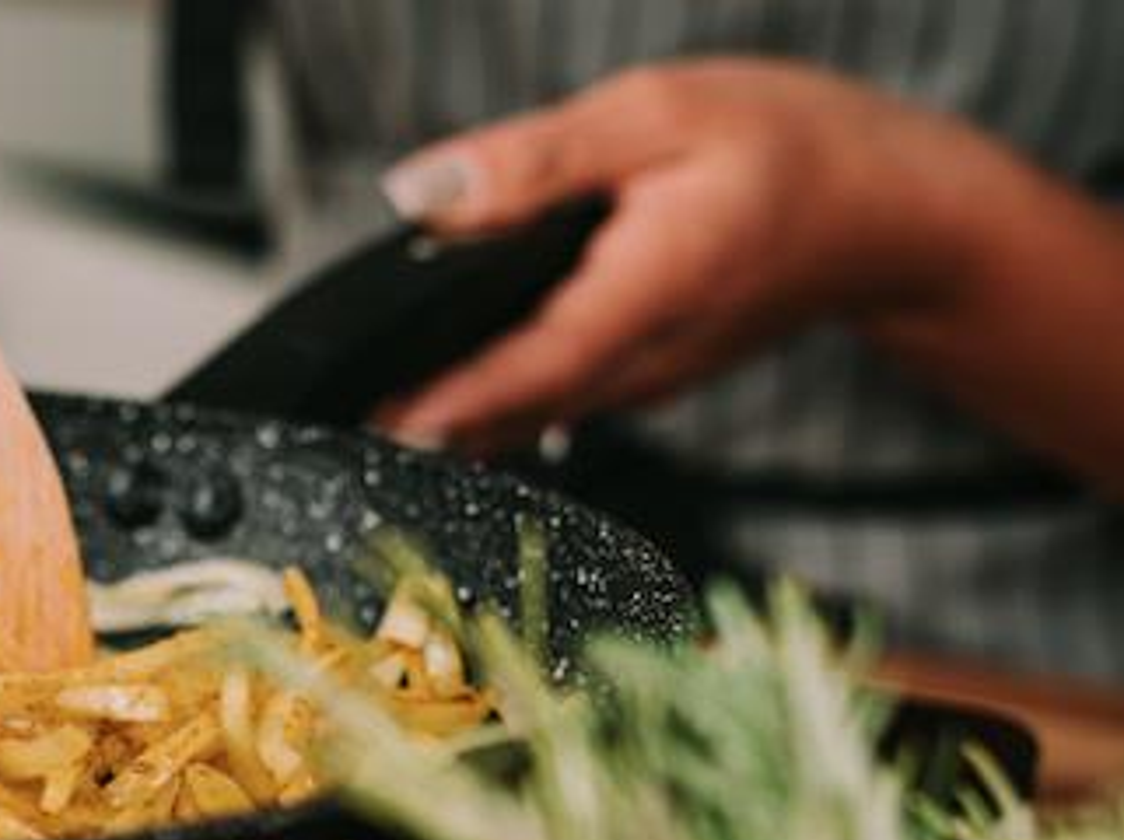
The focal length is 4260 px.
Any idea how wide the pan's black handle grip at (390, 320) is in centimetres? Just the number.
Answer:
2.5
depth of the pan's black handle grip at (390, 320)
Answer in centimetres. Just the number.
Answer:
72.4
